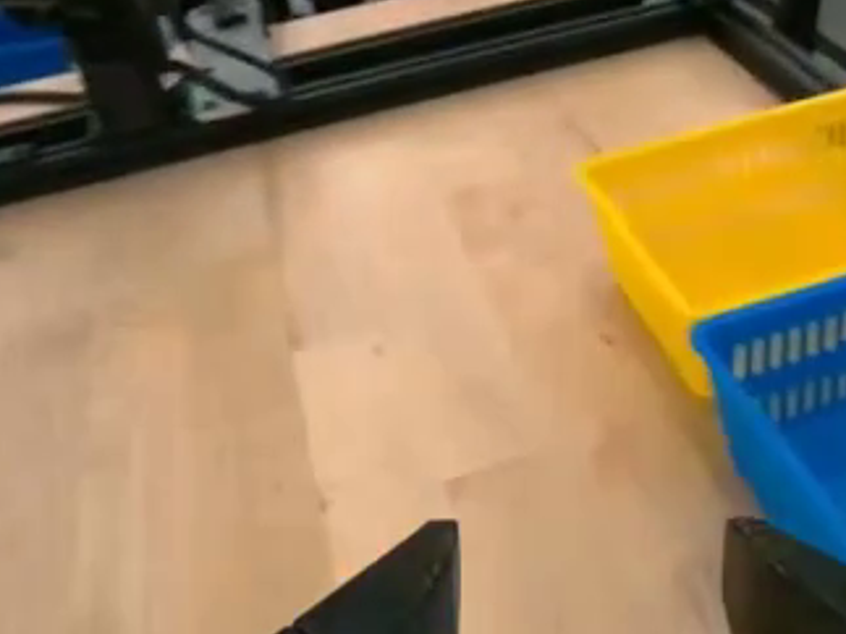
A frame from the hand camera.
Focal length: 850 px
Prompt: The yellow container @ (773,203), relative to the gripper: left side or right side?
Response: The lateral correction needed for the yellow container is to the right.

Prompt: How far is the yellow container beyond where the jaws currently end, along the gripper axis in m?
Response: The gripper's remaining advance to be level with the yellow container is 0.305 metres.

